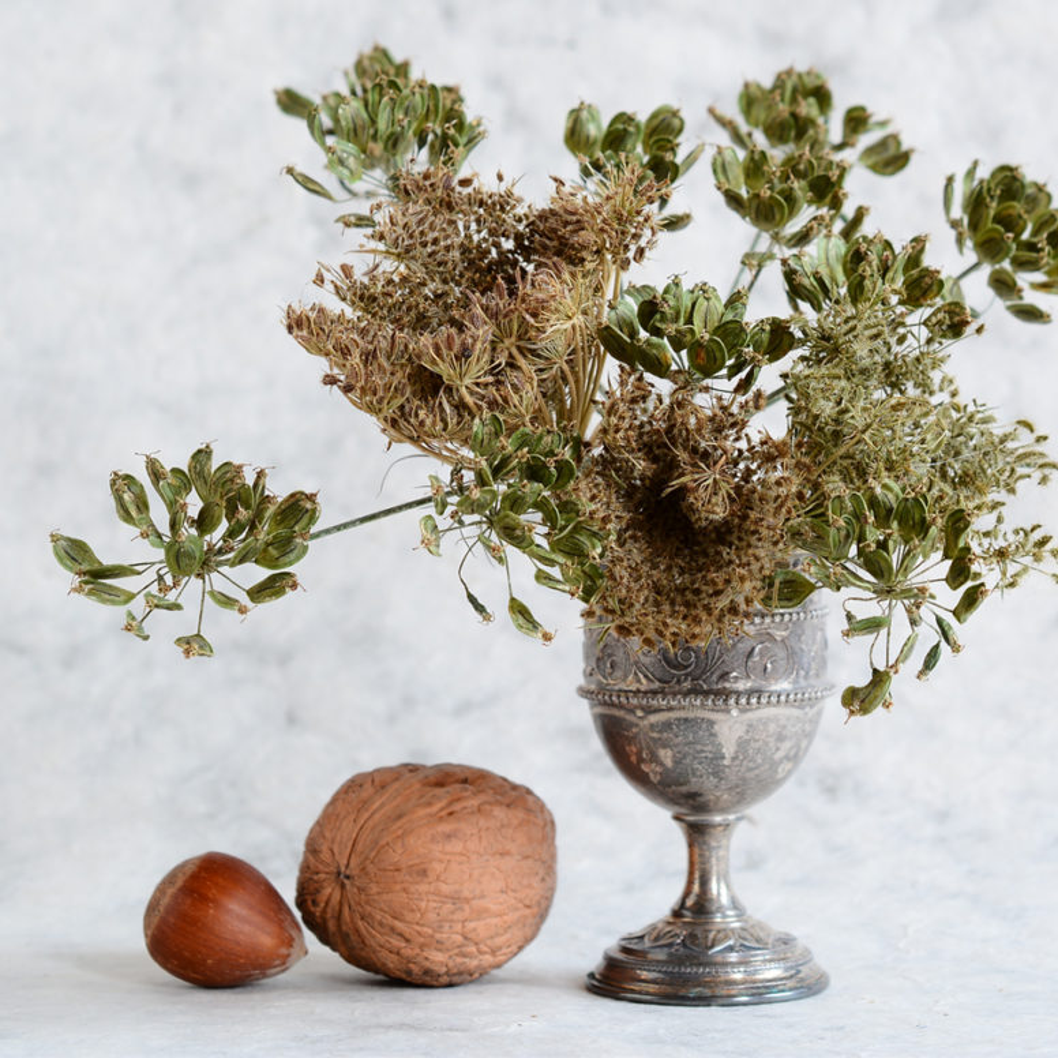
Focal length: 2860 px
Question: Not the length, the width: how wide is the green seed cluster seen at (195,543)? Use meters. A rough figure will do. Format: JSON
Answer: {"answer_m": 0.04}

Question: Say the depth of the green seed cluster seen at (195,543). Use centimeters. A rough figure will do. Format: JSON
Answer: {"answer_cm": 40}

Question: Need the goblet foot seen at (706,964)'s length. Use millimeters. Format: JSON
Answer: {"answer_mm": 37}

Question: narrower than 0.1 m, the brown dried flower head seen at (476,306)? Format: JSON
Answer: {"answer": true}

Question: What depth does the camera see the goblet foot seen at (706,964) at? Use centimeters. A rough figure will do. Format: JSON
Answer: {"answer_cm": 46}

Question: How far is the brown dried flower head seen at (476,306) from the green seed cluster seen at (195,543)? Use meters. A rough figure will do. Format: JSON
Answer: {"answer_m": 0.05}

